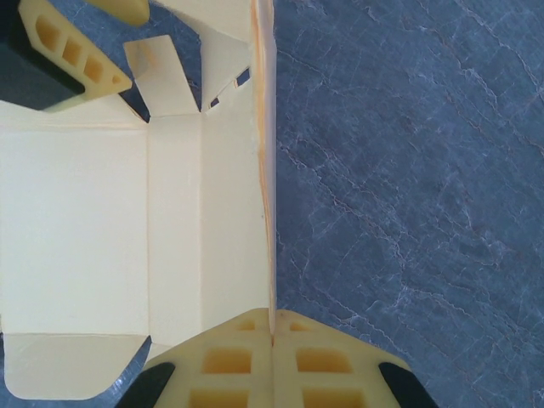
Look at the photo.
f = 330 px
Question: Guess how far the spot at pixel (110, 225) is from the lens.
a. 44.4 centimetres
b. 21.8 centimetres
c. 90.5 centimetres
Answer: b. 21.8 centimetres

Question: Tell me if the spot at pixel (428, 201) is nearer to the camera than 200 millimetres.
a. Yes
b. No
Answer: b. No

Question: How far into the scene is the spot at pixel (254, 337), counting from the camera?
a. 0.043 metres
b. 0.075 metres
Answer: b. 0.075 metres

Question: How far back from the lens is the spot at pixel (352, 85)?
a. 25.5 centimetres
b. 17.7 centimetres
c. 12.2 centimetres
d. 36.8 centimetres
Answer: a. 25.5 centimetres

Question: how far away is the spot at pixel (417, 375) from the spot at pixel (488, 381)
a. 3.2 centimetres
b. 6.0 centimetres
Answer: b. 6.0 centimetres

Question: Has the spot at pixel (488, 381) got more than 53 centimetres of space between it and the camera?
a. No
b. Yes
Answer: a. No

